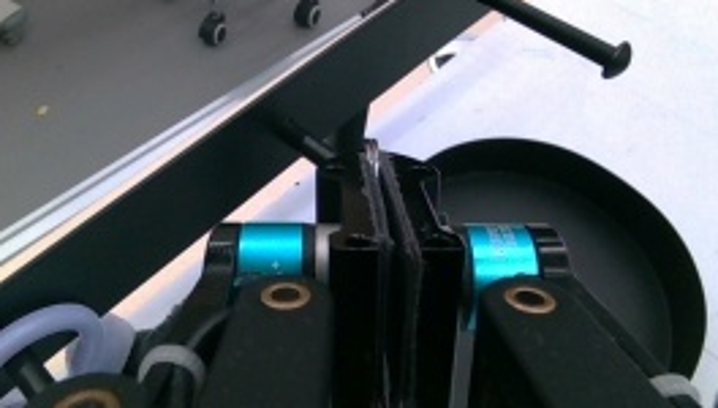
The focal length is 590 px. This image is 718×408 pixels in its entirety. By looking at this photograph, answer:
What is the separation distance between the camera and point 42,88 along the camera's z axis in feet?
3.952

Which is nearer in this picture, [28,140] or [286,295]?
[286,295]

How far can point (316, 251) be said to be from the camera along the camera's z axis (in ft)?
0.282

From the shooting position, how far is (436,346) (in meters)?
0.085

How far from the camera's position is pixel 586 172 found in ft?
1.056

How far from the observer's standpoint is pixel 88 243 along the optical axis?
98 millimetres

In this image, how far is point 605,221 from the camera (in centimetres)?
32.9

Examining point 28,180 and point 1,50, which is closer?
point 28,180

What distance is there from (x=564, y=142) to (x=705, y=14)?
0.174 metres

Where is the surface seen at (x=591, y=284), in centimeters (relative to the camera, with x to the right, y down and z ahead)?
(11.8, 4.1, 31.2)

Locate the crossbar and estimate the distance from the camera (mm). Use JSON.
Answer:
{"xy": [227, 164], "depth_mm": 115}

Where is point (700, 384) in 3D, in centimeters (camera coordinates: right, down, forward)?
(15.7, 8.3, 28.9)

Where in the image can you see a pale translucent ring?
(31,374)

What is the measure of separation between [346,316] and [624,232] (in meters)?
0.281

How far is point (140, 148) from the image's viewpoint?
114.1cm

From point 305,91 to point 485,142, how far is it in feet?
0.697

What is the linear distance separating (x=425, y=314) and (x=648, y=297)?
26.5 cm

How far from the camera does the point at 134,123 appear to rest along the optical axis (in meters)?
1.173
